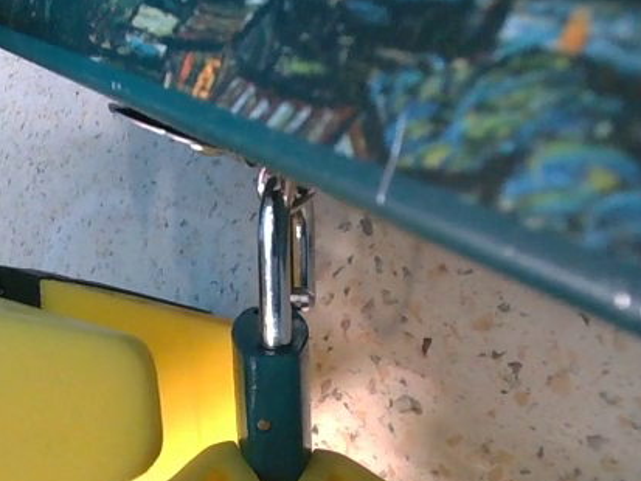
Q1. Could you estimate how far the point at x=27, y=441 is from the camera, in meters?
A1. It's about 0.06 meters away.

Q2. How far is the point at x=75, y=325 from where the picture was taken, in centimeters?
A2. Maybe 6 centimeters.

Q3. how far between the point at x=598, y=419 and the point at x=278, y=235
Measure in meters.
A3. approx 0.06 meters

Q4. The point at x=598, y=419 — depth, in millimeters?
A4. Roughly 96 millimeters.

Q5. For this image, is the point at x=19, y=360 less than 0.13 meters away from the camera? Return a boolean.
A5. True

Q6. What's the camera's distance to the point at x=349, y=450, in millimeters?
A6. Looks like 124 millimeters.

